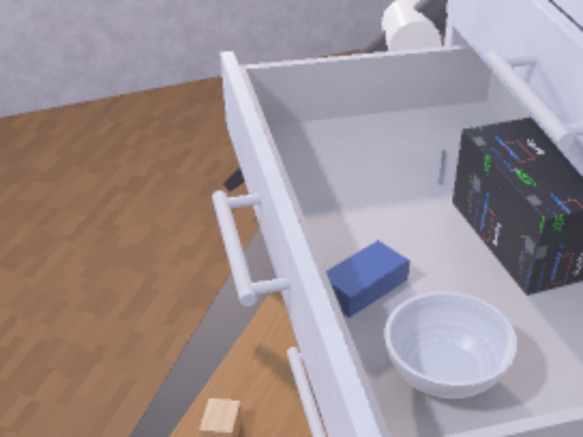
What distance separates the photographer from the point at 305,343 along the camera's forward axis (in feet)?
1.67

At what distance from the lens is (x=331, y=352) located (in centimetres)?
43.4

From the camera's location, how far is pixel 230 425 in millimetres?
812

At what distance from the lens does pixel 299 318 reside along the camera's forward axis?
1.704 ft

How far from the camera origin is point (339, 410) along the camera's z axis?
0.42 meters

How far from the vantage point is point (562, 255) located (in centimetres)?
55.8

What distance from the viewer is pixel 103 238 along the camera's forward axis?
2.64m

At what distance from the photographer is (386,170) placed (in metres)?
0.71

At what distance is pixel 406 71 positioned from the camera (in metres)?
0.77
